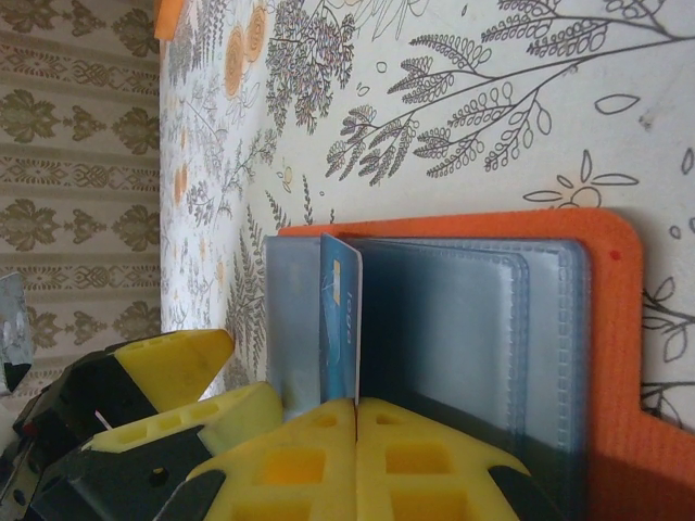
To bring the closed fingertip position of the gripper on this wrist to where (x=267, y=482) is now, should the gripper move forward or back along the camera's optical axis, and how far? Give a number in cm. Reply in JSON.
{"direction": "back", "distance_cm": 2.4}

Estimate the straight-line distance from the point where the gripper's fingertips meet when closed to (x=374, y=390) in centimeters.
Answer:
2.0

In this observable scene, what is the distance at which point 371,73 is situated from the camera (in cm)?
12.5

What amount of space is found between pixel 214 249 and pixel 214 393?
0.10m

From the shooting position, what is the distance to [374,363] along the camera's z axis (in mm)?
112

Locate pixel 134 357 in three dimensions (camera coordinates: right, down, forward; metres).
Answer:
(-0.121, 0.054, 0.235)

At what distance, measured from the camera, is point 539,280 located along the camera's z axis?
2.72 inches

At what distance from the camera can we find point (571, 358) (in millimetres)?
66

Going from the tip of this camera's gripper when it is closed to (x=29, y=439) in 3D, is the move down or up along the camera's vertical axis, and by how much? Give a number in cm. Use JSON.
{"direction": "down", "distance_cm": 4.0}

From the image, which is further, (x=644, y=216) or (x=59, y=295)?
(x=59, y=295)

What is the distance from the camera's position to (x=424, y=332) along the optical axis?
0.09 m

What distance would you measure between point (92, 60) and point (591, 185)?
2.307 ft

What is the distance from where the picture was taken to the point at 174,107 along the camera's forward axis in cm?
45.0

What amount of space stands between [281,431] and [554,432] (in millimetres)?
46

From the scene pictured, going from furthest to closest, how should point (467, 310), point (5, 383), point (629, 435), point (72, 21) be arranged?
point (72, 21), point (5, 383), point (467, 310), point (629, 435)

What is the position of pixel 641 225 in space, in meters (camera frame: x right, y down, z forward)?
(0.044, -0.005, 0.063)

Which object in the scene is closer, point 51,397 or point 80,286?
point 51,397

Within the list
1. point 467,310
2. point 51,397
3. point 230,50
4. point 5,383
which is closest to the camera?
point 467,310

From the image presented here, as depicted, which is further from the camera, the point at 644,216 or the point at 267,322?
the point at 267,322

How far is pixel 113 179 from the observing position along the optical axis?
1.977 feet

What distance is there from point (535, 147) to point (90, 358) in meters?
0.25

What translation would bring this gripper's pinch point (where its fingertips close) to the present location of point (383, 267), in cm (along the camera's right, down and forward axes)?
(0.7, -3.4, 1.3)

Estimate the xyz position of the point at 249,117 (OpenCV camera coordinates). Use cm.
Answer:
(-5.4, -7.6, 22.7)

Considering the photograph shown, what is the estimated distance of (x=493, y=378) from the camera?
0.255 feet

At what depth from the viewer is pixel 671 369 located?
0.196ft
